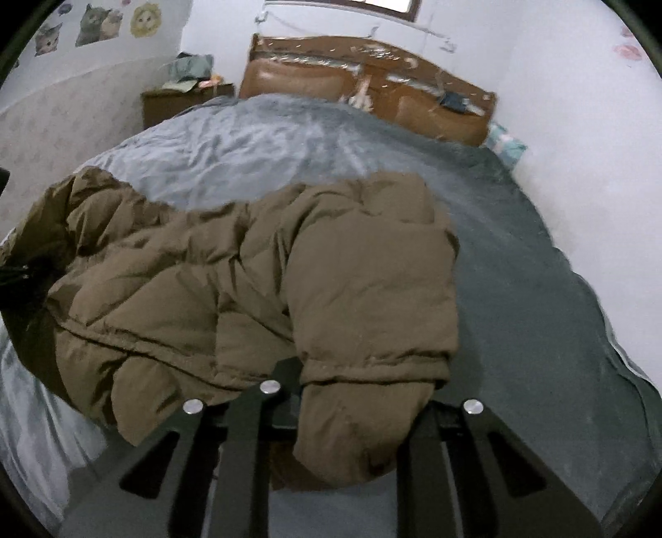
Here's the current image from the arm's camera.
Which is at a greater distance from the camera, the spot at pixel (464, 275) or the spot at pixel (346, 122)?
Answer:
The spot at pixel (346, 122)
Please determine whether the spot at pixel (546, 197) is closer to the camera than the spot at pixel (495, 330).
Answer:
No
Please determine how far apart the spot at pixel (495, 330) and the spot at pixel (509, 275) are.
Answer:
22.1 centimetres
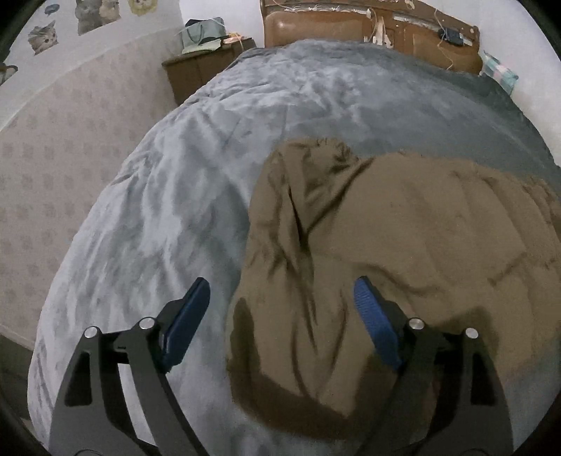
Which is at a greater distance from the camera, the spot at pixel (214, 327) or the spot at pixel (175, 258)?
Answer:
The spot at pixel (175, 258)
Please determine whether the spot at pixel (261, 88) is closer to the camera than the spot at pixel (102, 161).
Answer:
Yes
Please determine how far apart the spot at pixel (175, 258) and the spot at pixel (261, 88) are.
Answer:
57.3 centimetres
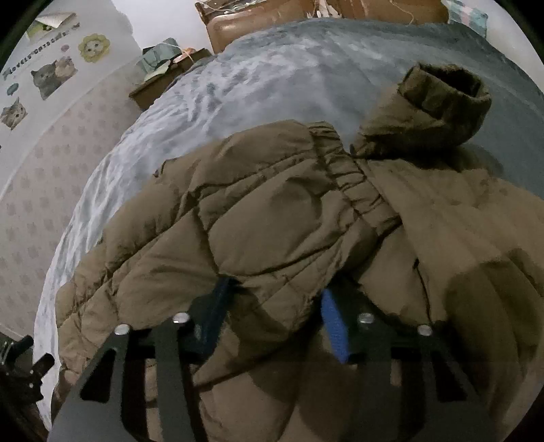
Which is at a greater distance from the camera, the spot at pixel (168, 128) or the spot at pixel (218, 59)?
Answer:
The spot at pixel (218, 59)
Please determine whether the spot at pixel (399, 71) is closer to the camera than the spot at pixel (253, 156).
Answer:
No
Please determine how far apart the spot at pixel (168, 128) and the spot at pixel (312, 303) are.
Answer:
50.0 centimetres
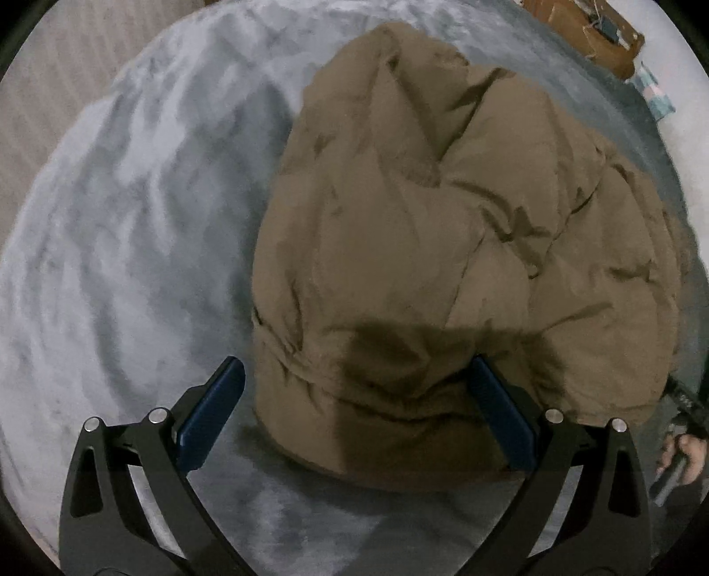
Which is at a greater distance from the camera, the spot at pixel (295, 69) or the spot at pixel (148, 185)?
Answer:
The spot at pixel (295, 69)
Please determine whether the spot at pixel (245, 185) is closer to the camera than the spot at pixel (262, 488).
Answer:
No
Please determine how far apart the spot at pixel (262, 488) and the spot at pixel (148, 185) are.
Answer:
22.4 centimetres
